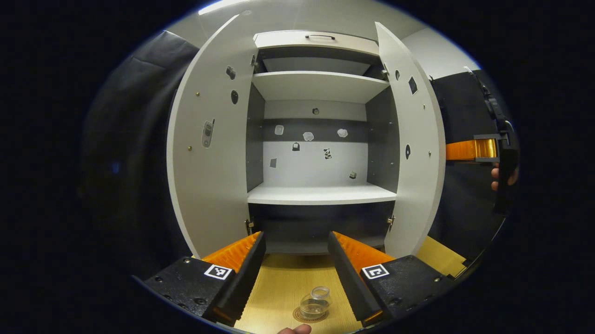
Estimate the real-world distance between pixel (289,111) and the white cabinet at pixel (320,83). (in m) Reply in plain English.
The estimated distance from the white cabinet at pixel (320,83) to pixel (289,111) is 0.222 metres.
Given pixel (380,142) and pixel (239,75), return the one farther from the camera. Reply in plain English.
Comparing pixel (239,75) and pixel (380,142), the more distant object is pixel (380,142).
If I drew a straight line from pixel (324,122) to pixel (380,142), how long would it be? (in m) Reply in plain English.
The segment joining pixel (324,122) and pixel (380,142) has a length of 0.270 metres.
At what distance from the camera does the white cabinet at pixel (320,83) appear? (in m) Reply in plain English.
In camera coordinates, the white cabinet at pixel (320,83) has a depth of 0.458 metres.
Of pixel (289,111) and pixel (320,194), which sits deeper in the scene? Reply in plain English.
Out of pixel (289,111) and pixel (320,194), the one further from the camera is pixel (289,111).
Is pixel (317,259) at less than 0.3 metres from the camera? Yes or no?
No
